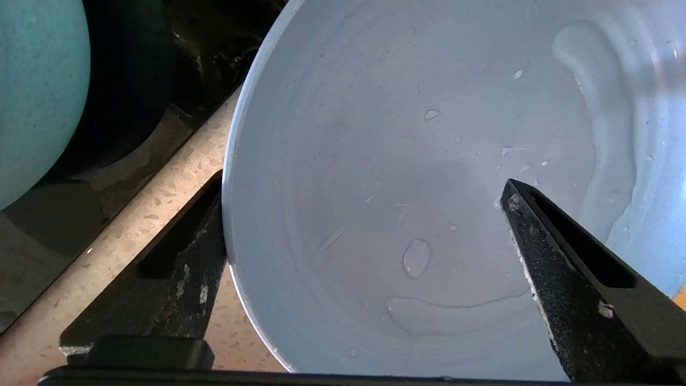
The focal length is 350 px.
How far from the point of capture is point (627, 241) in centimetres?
15.1

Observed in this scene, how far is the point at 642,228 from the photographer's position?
15.0 cm

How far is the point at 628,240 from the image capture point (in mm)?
152
